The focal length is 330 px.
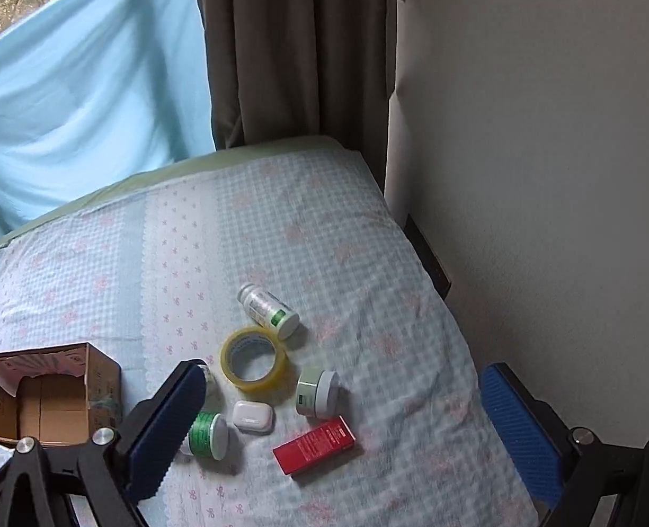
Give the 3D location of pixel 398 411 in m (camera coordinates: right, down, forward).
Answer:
(0.104, 0.212, 0.423)

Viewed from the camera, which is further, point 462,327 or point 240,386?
point 462,327

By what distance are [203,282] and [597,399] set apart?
2.327 ft

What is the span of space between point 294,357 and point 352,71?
0.722m

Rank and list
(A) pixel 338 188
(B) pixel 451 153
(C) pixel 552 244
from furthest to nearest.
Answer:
(A) pixel 338 188, (B) pixel 451 153, (C) pixel 552 244

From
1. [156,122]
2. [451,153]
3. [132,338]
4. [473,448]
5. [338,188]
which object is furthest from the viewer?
[156,122]

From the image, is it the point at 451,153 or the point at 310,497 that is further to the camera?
the point at 451,153

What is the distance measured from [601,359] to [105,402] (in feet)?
2.492

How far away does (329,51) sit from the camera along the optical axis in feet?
2.296

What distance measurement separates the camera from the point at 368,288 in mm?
553

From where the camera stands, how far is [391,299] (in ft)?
1.770

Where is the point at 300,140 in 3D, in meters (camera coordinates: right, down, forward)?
(-0.068, -0.333, 0.837)

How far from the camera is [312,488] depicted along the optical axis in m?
0.363

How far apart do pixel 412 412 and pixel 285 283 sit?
30.2 cm

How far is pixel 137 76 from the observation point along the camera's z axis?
28.84 inches

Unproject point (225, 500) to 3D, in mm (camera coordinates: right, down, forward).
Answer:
(-146, 332, 355)

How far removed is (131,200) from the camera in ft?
2.352

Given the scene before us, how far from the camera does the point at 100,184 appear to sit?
3.091 ft

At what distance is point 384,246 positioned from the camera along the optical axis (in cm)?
61.8

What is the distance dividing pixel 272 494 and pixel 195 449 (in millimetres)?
122

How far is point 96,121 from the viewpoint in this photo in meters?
0.772

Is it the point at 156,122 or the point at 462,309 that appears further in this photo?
the point at 156,122

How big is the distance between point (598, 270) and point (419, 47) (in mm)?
593
